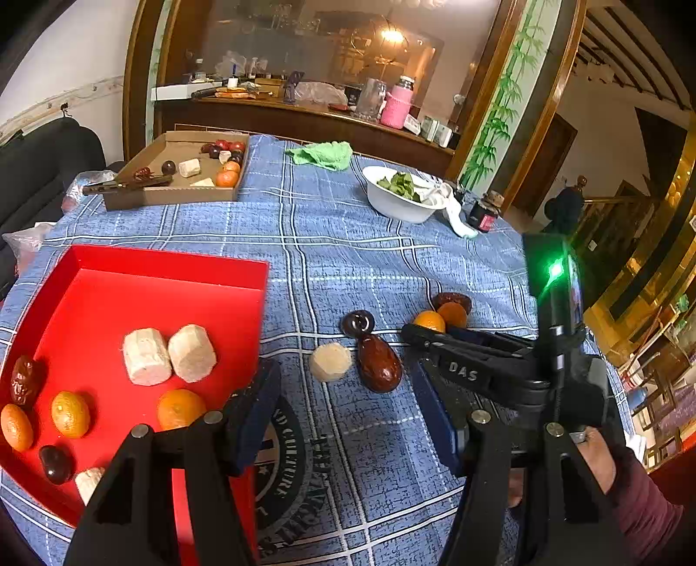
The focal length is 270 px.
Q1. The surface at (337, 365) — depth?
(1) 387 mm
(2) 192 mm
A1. 2

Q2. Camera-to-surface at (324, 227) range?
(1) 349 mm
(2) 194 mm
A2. 1

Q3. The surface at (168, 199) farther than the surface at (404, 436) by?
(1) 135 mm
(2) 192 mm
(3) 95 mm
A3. 3

